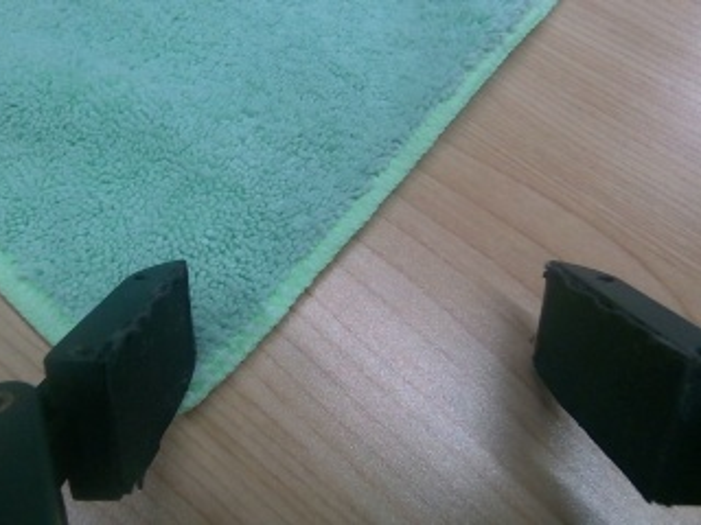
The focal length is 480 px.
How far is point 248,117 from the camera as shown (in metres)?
0.117

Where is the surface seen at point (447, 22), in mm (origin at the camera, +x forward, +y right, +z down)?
(147, 30, -74)

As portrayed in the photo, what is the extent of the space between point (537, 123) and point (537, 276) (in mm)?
47

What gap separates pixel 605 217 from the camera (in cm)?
12.3

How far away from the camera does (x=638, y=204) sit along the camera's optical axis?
0.125 metres

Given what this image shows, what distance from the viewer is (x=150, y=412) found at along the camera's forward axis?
0.228 feet

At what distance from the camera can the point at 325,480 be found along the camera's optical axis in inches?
3.70

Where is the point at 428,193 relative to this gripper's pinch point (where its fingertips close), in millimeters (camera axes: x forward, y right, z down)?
(11, 17, -24)

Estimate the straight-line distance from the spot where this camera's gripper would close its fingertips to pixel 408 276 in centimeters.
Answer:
1.2

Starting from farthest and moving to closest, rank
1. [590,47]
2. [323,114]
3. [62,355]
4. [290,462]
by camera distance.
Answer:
[590,47] → [323,114] → [290,462] → [62,355]

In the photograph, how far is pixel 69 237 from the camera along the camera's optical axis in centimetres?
9.8

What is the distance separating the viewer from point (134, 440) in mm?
65

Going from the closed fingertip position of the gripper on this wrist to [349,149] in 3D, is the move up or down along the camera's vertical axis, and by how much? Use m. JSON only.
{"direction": "up", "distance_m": 0.036}

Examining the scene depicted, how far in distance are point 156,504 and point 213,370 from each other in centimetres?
2.8

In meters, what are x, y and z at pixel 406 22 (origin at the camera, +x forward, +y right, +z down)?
(0.147, 0.017, -0.074)

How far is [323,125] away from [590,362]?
78mm

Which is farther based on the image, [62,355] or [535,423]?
[535,423]

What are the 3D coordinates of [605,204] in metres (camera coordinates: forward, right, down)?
(0.124, 0.065, -0.015)

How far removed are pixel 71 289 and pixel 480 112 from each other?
0.113 m

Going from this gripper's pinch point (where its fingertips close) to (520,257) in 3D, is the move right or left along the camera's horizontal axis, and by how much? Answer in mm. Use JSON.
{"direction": "right", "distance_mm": 38}

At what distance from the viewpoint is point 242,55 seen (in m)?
0.129

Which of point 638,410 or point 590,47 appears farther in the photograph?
point 590,47

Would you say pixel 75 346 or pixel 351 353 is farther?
pixel 351 353

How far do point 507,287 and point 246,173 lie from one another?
0.216 feet

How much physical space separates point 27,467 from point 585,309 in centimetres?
7.8

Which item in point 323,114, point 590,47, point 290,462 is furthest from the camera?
point 590,47

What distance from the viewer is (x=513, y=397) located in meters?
0.103
